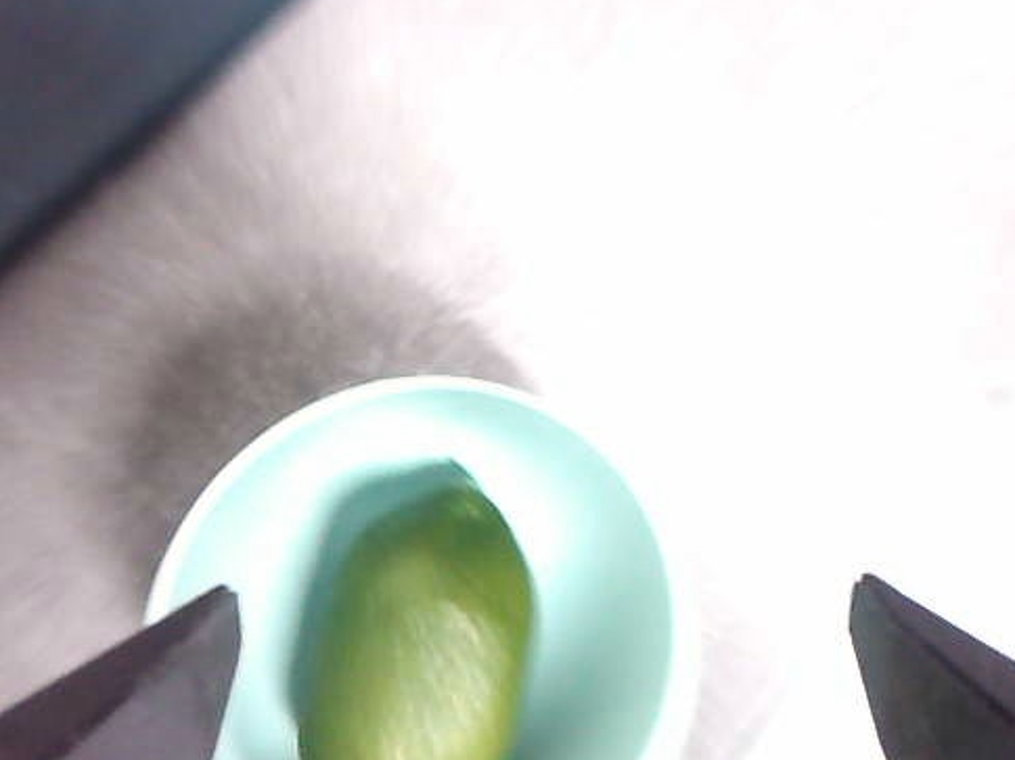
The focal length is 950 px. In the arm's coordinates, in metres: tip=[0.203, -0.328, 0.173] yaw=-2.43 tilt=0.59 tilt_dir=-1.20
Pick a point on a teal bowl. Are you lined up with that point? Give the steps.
Teal bowl: pixel (610, 685)
Spot straight below the gripper: (458, 587)
Offset right in the picture ~ 0.039 m
Offset up in the picture ~ -0.025 m
Picture right, in the arm's axes = (cos(yaw), sin(yaw)) = (cos(-2.43), sin(-2.43)) = (-0.757, -0.653)
Picture up, in the arm's axes = (-sin(yaw), cos(yaw)) = (0.653, -0.757)
Move = offset right * picture right + offset up * picture up = 0.039 * (-0.757, -0.653) + (-0.025) * (0.653, -0.757) = (-0.046, -0.007) m
Goal = tip + move = (0.203, -0.328) + (-0.046, -0.007) = (0.157, -0.335) m
Length of the move = sqrt((-0.046)**2 + (-0.007)**2) = 0.047 m
Lined up (within 0.02 m)? 0.047 >= 0.02, so no
